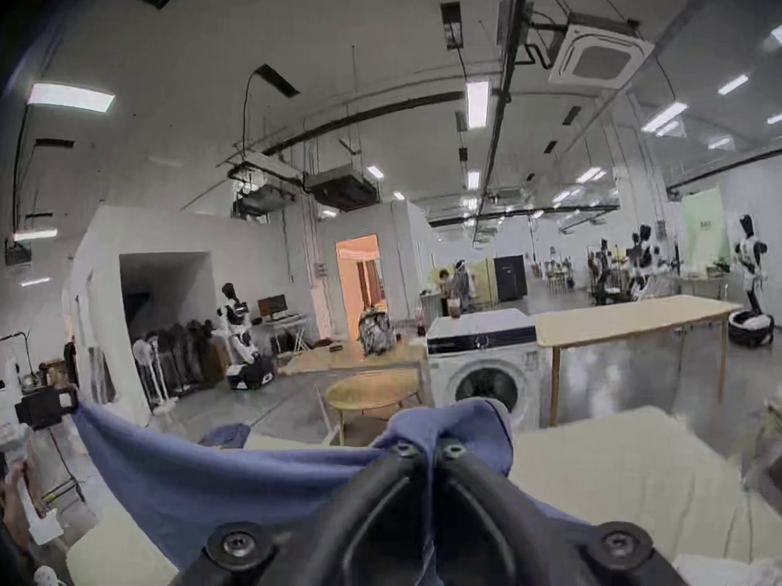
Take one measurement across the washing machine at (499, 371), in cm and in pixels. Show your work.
True span ≈ 59.5 cm
Endpoints: (430, 379), (539, 367)
Span in the image = √((539 − 430)² + (379 − 367)²) = 110 px
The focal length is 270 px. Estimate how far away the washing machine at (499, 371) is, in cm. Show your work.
Depth = focal length × true span ÷ span in the image = 270 × 59.5 ÷ 110 = 146.0 cm
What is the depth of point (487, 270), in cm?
743.2
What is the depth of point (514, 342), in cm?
133.6
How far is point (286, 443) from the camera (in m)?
0.982
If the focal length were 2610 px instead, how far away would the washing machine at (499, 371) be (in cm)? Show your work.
Depth = focal length × true span ÷ span in the image = 2610 × 59.5 ÷ 110 = 1411.8 cm
